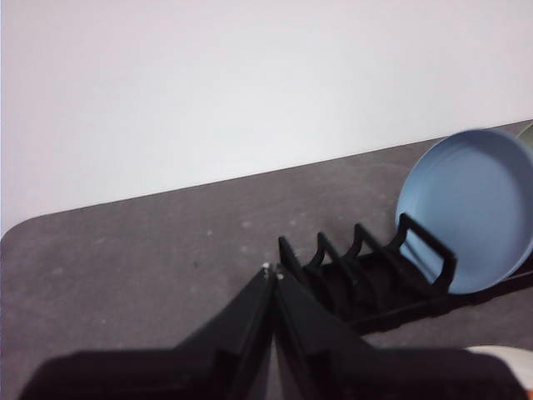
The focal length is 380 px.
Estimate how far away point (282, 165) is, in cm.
84.4
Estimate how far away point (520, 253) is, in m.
0.379
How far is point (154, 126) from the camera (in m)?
0.742
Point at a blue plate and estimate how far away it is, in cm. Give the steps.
Position in the image: (466, 208)
Edge pixels: (463, 132), (463, 294)
Apparent span = 294 - 132 = 162 px
True span: about 19.8 cm
Distance = focal length * true span / apparent span = 380 * 19.8 / 162 = 46.4 cm
